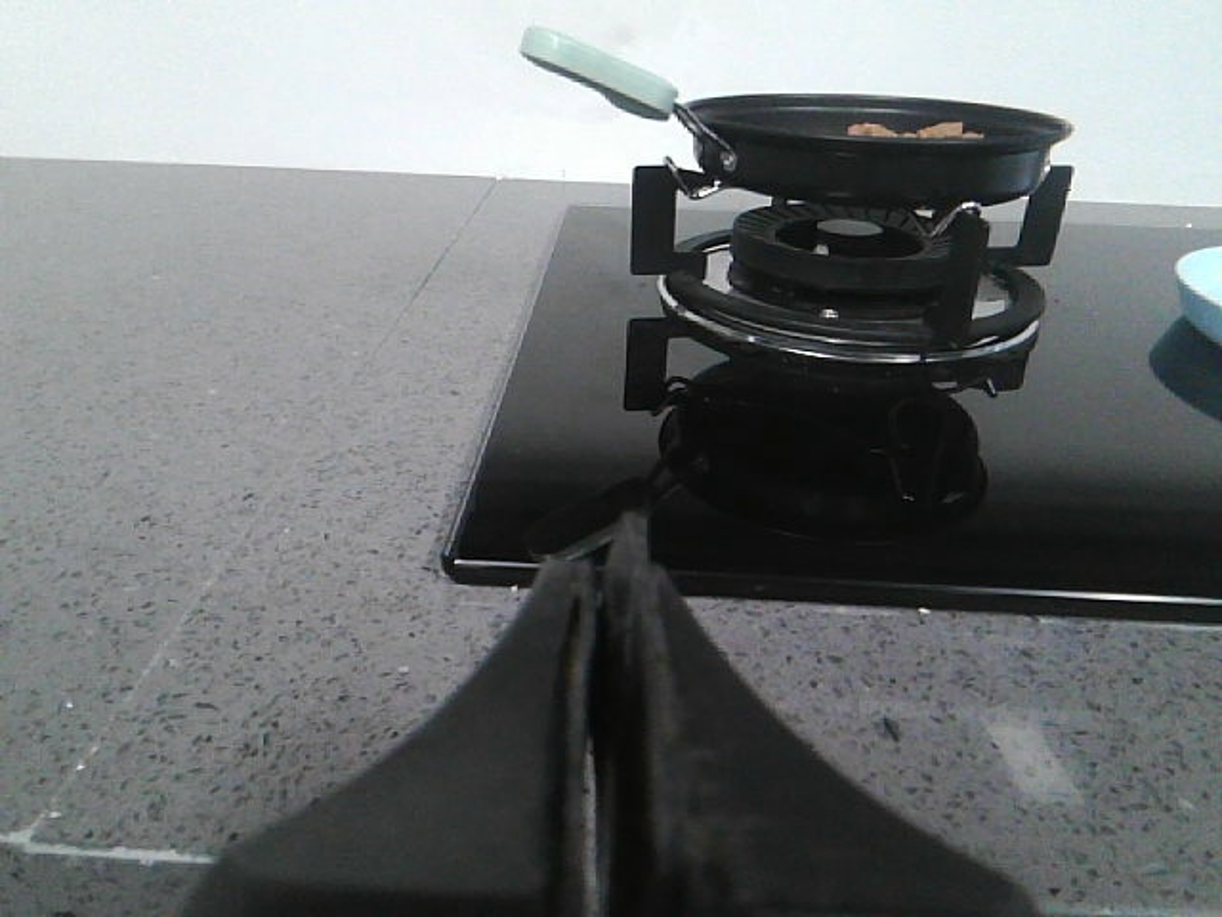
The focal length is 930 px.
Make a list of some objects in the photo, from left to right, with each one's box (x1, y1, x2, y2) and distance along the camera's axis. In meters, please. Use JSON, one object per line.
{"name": "black frying pan", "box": [521, 27, 1071, 208], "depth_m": 0.475}
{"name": "brown food piece", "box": [848, 122, 983, 139], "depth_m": 0.425}

